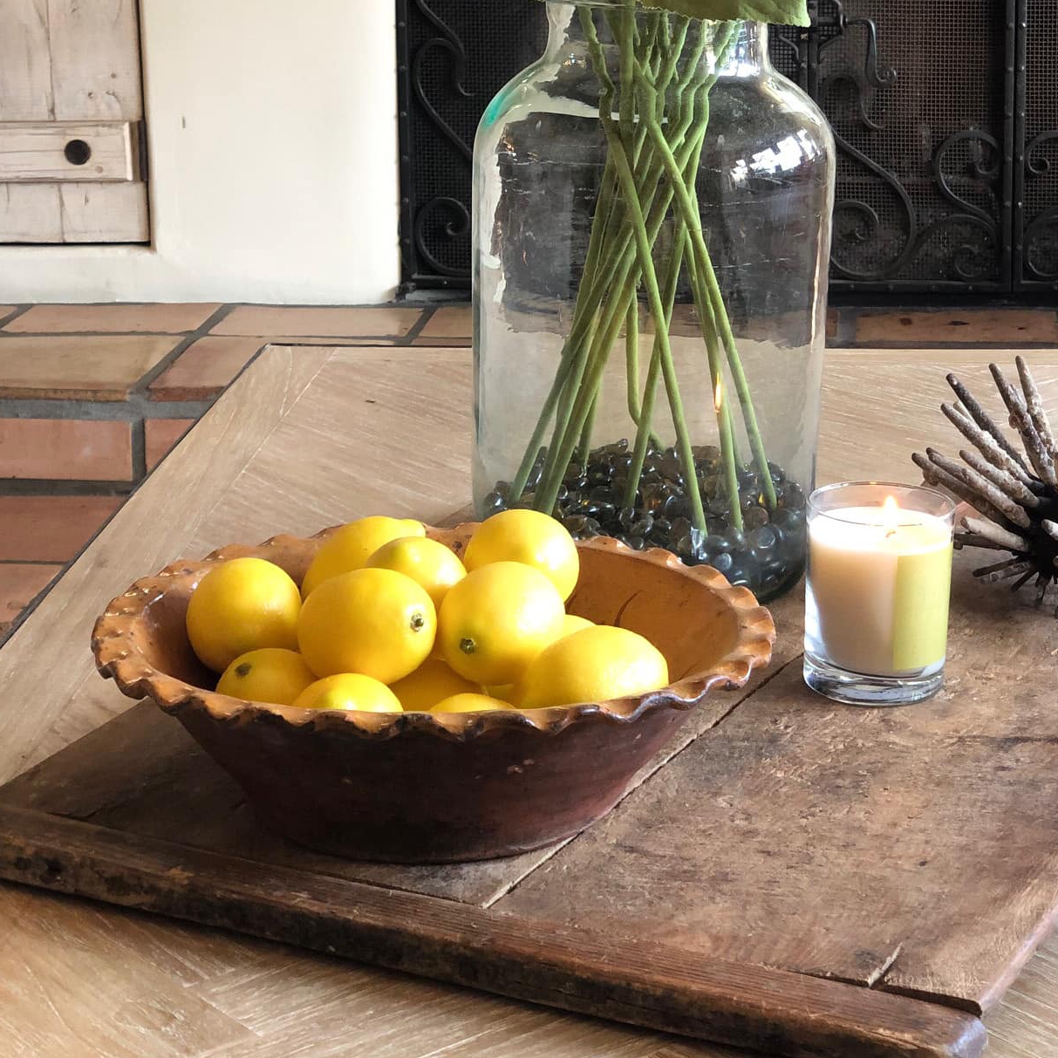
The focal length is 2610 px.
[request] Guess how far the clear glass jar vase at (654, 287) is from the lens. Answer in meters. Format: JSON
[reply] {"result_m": 1.416}
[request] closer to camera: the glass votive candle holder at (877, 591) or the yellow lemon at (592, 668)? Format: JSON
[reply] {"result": "yellow lemon"}
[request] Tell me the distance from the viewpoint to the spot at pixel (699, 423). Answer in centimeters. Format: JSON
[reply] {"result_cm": 144.0}
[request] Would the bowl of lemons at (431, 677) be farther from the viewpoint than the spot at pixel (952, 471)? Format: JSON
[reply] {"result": false}
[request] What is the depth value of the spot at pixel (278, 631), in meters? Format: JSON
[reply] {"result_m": 1.188}
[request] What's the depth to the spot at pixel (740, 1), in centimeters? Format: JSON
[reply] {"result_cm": 128.2}
